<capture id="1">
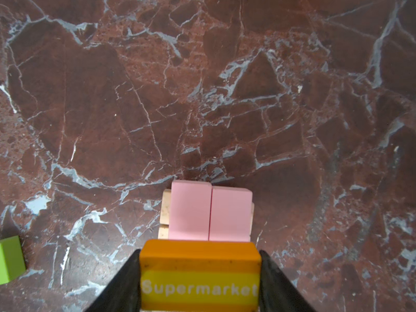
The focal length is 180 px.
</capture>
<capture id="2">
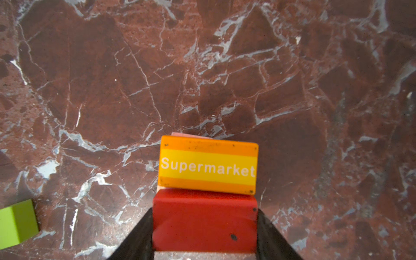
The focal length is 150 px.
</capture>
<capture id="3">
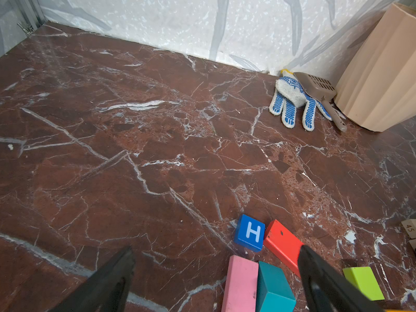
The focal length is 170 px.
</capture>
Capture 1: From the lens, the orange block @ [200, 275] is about 8.3 cm away.
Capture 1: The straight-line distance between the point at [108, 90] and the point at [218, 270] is 15.7 cm.
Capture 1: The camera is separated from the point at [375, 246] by 17.0 cm.
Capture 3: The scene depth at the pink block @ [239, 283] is 17.4 cm.
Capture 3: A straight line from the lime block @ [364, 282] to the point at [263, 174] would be 16.4 cm long.
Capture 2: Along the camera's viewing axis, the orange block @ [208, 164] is 8.7 cm out.
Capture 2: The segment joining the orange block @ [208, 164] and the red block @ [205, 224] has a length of 3.2 cm.
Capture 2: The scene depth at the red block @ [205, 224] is 8.4 cm.
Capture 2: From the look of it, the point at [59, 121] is 13.7 cm from the camera.
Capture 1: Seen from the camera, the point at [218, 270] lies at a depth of 8.3 cm.
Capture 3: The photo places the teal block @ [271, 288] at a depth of 16.7 cm.
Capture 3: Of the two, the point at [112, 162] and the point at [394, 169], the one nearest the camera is the point at [112, 162].
